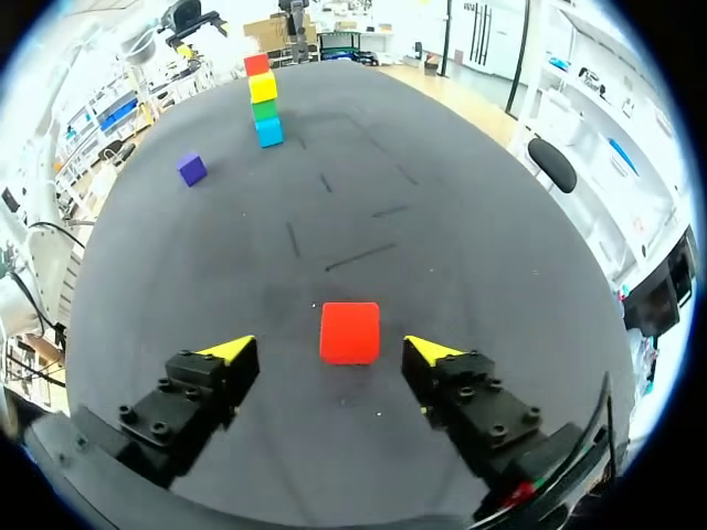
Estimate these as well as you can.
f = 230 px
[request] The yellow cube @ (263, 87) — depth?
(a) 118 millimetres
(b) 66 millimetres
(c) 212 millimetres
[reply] (c)
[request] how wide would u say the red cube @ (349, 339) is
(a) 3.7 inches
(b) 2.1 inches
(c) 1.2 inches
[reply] (c)
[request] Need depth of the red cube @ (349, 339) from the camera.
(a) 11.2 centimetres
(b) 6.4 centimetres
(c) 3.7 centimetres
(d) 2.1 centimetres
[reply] (a)
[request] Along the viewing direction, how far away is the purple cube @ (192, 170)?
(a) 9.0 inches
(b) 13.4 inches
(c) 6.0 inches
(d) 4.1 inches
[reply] (a)
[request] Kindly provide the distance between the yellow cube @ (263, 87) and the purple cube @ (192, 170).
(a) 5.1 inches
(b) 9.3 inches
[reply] (a)
